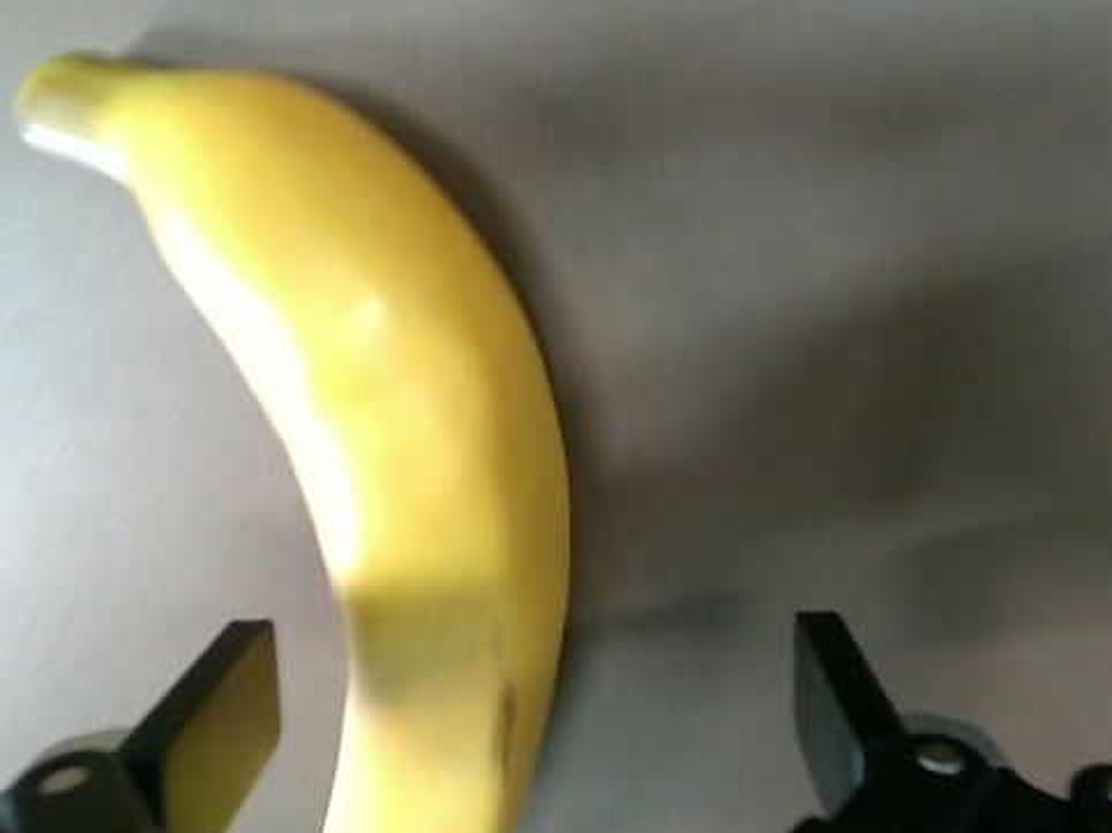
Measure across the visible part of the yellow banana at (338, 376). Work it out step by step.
Physical span ≈ 13.1 cm
Edges: (209, 73), (520, 803)
Span in the image = √((520 - 209)² + (803 - 73)²) = 793 px
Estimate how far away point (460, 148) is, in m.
0.142
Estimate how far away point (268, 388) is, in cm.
13.2
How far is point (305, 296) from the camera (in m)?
0.126
